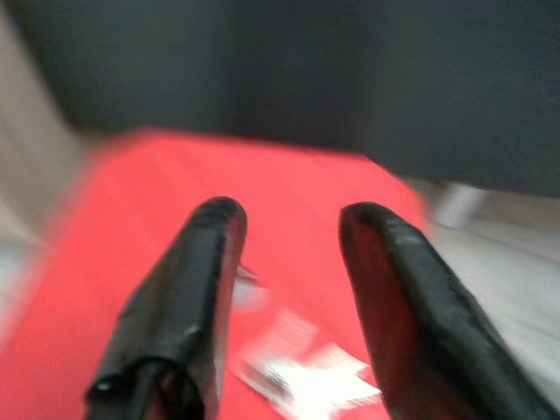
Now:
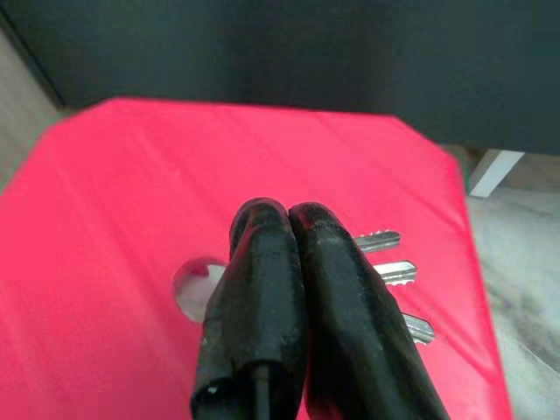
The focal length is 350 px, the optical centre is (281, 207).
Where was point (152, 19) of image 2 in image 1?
[171, 66]
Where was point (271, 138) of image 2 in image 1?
[278, 172]
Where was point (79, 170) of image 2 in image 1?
[134, 190]
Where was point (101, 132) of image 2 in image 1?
[149, 162]
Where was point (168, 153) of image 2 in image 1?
[202, 180]
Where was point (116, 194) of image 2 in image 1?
[165, 209]
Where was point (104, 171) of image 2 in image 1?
[154, 192]
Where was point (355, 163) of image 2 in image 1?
[339, 192]
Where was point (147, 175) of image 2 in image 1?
[187, 195]
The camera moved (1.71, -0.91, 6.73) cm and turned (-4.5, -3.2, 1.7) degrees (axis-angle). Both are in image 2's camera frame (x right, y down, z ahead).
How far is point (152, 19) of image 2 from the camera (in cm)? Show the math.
In image 1: (171, 66)
Lens distortion: small
Without the rotation = (171, 66) rotated by (4.5, 3.2, -1.7) degrees = (184, 39)
Shift in x = 184 - 152 = 32 px
Pixels from centre = 184 - 281 = -97 px
Depth = (focal length × move right - pixels from centre × move ahead) / shift = (350 × 1.71 - (-97) × 6.73) / 32 = (598.5 - (-652.81)) / 32 = 1251.31 / 32 = 39.1 cm
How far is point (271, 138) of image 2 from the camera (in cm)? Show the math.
In image 1: (278, 172)
Lens distortion: small
Without the rotation = (278, 172) rotated by (4.5, 3.2, -1.7) degrees = (296, 144)
Shift in x = 296 - 271 = 25 px
Pixels from centre = 296 - 281 = 15 px
Depth = (focal length × move right - pixels from centre × move ahead) / shift = (350 × 1.71 - 15 × 6.73) / 25 = (598.5 - 100.95) / 25 = 497.55 / 25 = 19.9 cm
